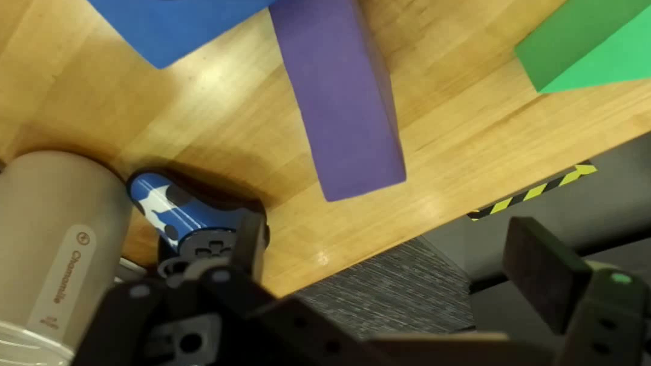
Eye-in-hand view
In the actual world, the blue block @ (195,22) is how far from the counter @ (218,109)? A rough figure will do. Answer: approx. 8 centimetres
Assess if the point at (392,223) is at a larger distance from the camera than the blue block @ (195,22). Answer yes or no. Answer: yes
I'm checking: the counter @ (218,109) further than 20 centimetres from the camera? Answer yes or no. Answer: yes
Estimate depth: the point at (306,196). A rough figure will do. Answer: approx. 31 centimetres
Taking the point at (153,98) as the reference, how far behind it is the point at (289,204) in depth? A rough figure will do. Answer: approx. 7 centimetres
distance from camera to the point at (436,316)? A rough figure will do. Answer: approx. 244 centimetres
